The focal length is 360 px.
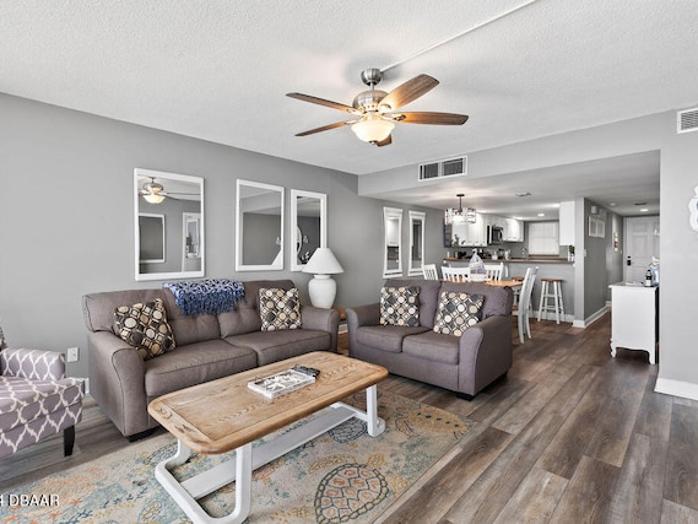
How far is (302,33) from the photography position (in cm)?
200

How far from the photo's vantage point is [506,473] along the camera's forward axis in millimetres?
2017

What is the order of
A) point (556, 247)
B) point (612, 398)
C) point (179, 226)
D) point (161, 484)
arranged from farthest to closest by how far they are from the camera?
point (556, 247) → point (179, 226) → point (612, 398) → point (161, 484)

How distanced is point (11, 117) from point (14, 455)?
96.2 inches

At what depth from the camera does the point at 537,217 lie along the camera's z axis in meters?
9.05

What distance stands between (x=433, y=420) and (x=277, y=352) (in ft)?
4.58

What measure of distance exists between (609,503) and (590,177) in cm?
368

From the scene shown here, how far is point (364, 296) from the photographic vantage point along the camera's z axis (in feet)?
19.5

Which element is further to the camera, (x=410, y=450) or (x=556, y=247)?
(x=556, y=247)

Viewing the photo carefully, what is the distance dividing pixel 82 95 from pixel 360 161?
298 cm

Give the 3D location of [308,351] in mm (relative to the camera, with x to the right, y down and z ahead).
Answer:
(-385, 852, 3443)

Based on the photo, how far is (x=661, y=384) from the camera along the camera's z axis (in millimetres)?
3167

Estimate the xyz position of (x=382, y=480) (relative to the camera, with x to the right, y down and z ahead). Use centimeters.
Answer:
(18, 118, 196)

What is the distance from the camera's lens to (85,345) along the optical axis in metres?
3.17

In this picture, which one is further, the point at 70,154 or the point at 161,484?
the point at 70,154

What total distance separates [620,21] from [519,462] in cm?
247

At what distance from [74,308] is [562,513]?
3.73m

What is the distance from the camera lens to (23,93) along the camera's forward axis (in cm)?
276

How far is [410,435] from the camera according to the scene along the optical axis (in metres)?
2.43

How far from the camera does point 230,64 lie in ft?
7.66

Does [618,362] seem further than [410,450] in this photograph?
Yes

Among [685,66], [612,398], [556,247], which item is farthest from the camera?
[556,247]

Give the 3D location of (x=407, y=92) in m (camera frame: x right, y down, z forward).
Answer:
(0.34, -0.96, 2.06)
